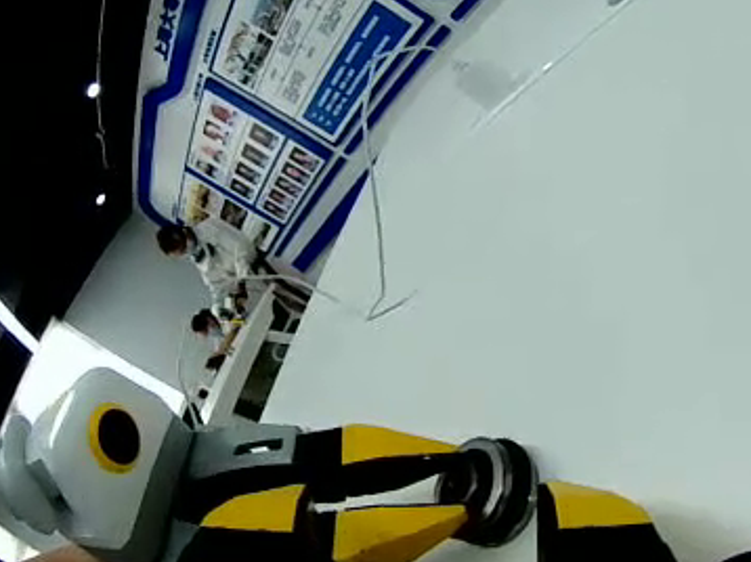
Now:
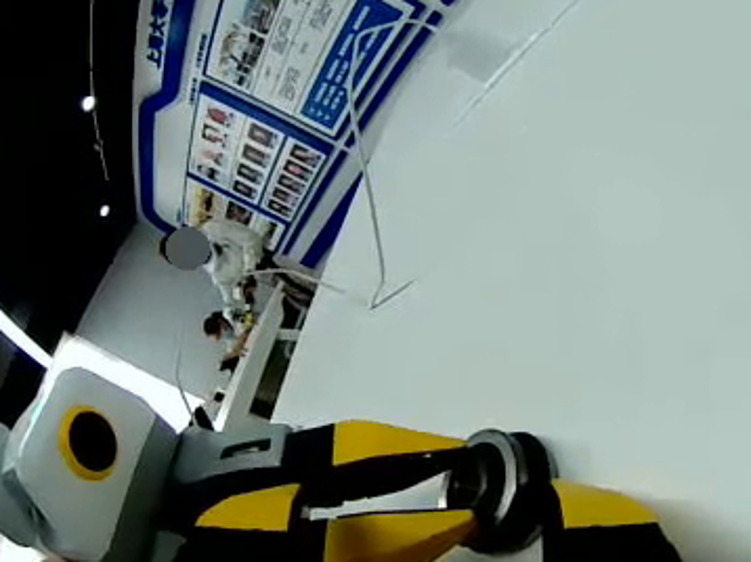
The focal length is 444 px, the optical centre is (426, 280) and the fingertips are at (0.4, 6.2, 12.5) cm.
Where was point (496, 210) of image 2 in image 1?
[493, 238]
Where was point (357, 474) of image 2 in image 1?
[359, 474]
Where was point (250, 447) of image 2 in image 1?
[261, 446]
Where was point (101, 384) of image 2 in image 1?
[127, 383]
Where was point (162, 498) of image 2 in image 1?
[178, 490]
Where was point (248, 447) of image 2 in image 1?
[259, 446]
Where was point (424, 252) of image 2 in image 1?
[423, 265]
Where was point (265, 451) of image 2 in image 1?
[276, 450]
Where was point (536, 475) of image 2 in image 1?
[520, 477]
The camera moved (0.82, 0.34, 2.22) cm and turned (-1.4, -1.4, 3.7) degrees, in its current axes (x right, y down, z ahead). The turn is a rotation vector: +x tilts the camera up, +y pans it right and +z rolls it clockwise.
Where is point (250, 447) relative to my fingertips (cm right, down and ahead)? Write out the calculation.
In image 1: (261, 446)
Lens distortion: too large to triangulate
Depth by eye ~ 16.0 cm
Right of the camera ~ -7.1 cm
Down from the camera ~ 6.8 cm
From the fingertips = (right, down, depth) - fingertips = (-7.1, 6.8, 16.0) - (0.4, 6.2, 12.5) = (-7.5, 0.6, 3.5) cm
Would the fingertips close on that exact spot? no
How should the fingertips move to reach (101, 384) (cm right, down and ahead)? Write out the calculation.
In image 1: (127, 383)
Lens distortion: too large to triangulate
Depth by eye ~ 13.1 cm
Right of the camera ~ -12.2 cm
Down from the camera ~ 3.9 cm
From the fingertips = (right, down, depth) - fingertips = (-12.2, 3.9, 13.1) - (0.4, 6.2, 12.5) = (-12.6, -2.3, 0.6) cm
Would the fingertips close on that exact spot? no
